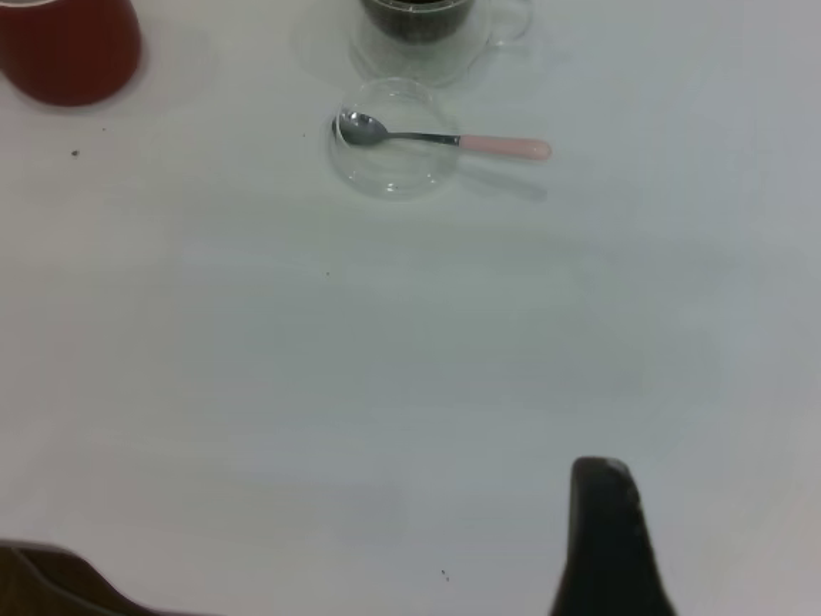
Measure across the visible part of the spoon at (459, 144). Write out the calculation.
True size ≈ 14.4 cm
Opposite edges: (338, 125), (546, 158)
Size in the image = √((546 − 338)² + (158 − 125)²) = 211 px
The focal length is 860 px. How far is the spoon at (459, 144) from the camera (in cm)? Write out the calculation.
Distance = focal length × true size / size in the image = 860 × 14.4 / 211 = 58.7 cm
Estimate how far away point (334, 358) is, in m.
0.513
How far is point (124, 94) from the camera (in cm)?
61.1
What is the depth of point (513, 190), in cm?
57.6
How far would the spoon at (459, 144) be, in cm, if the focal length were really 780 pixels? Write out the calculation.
Distance = focal length × true size / size in the image = 780 × 14.4 / 211 = 53.2 cm
